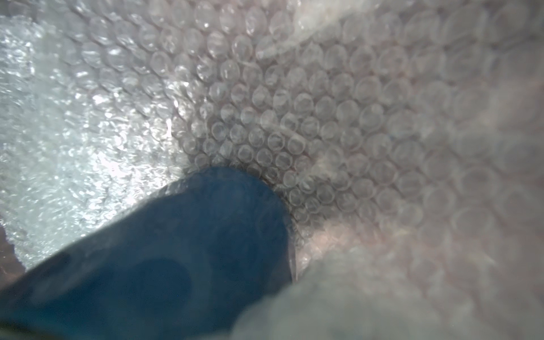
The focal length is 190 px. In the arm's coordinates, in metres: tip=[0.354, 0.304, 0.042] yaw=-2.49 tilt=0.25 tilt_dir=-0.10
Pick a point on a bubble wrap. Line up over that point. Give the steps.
Bubble wrap: at (376, 104)
Spot straight below the gripper: (277, 238)
Error right in the picture ≈ 0.045 m
Error up in the picture ≈ 0.077 m
Picture right, in the arm's axes = (cos(yaw), sin(yaw)) = (cos(-2.49), sin(-2.49)) = (-0.795, -0.606)
Picture up, in the arm's axes = (-sin(yaw), cos(yaw)) = (0.606, -0.795)
Move = error right × picture right + error up × picture up = 0.045 × (-0.795, -0.606) + 0.077 × (0.606, -0.795) = (0.011, -0.088) m
New position = tip + move = (0.354, 0.304) + (0.011, -0.088) = (0.365, 0.216) m
Distance to move = √(0.011² + (-0.088)²) = 0.089 m
Already lined up (within 0.02 m)? 0.089 ≥ 0.02, so no
